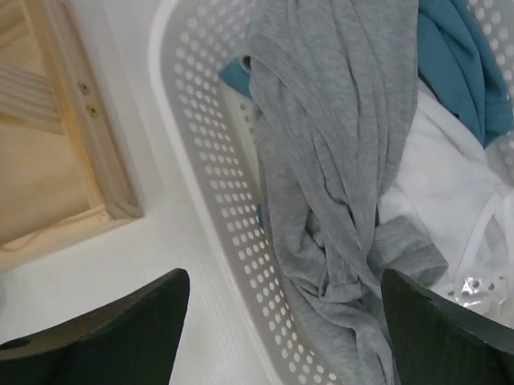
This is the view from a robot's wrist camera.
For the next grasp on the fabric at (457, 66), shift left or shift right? For the fabric at (457, 66), it's right.
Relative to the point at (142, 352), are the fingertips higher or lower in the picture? In the picture, the fingertips appear higher than the point at (142, 352).
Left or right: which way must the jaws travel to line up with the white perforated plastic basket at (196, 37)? Left, as far as I can tell.
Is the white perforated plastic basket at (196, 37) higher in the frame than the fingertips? Yes.
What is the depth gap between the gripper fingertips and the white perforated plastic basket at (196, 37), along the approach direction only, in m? Looks like 0.21 m.
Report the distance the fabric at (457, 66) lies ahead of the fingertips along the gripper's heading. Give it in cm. It's 16 cm.
